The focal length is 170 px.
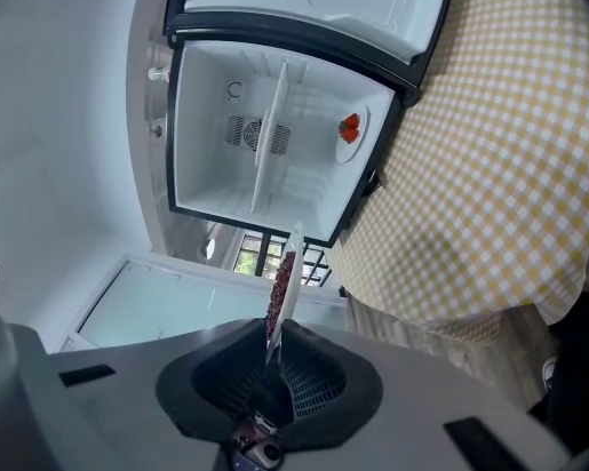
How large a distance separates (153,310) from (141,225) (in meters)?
0.863

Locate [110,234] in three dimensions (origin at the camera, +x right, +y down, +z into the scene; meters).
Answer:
(-2.202, -0.013, 1.407)

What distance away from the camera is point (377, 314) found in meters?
1.291

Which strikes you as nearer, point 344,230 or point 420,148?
point 420,148

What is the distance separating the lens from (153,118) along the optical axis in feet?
6.435

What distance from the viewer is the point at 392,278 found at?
0.971 ft

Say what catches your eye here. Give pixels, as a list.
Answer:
- plate (295, 273)

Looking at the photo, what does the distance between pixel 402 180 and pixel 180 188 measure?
1.664 ft

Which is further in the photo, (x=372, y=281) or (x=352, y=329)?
(x=352, y=329)

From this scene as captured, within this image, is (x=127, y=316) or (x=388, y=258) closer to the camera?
(x=388, y=258)

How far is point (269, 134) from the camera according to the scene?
0.346 metres

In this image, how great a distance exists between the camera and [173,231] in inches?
96.76

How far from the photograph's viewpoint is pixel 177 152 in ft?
1.046

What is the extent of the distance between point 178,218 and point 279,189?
2.793 meters

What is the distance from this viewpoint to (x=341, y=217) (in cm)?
43.8

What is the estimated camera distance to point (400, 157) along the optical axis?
32.2 centimetres

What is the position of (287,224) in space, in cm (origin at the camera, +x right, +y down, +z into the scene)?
(-1.8, -2.9, 46.6)

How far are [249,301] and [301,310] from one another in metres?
0.519
